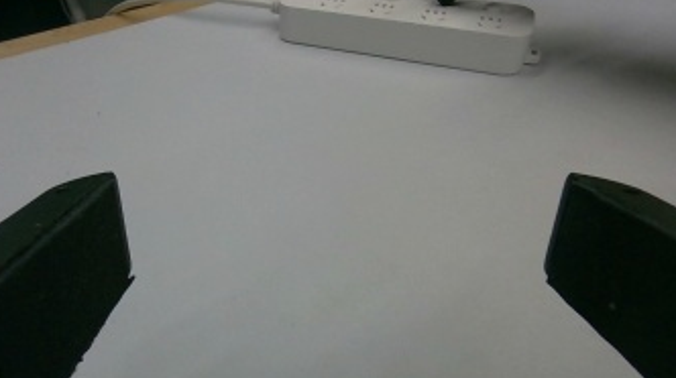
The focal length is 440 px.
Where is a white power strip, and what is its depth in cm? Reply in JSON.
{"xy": [469, 35], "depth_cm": 33.0}
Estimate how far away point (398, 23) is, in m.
0.345
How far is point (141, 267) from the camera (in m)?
0.211
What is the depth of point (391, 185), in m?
0.249
